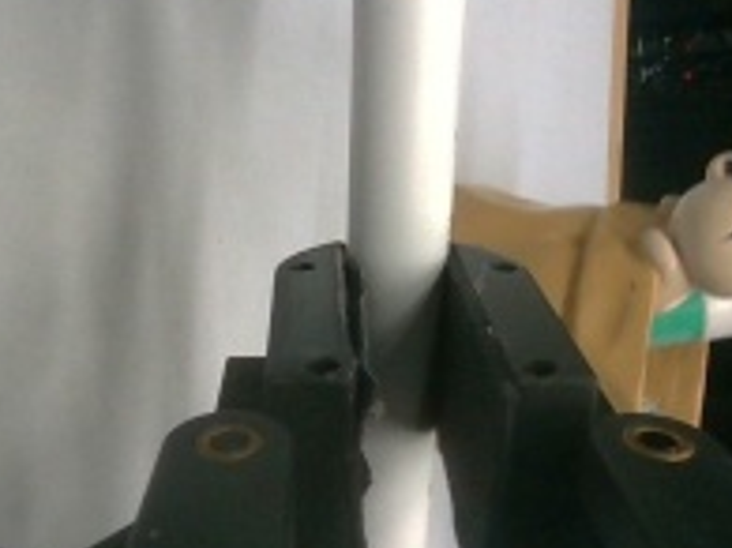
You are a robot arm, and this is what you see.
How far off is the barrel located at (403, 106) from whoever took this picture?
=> about 0.081 m
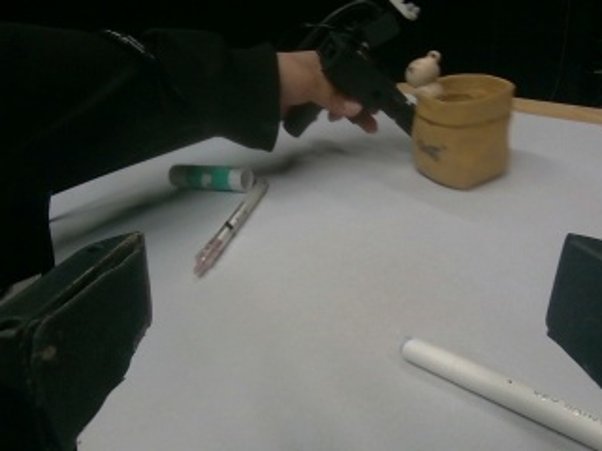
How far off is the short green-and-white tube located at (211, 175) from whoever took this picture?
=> about 0.422 m
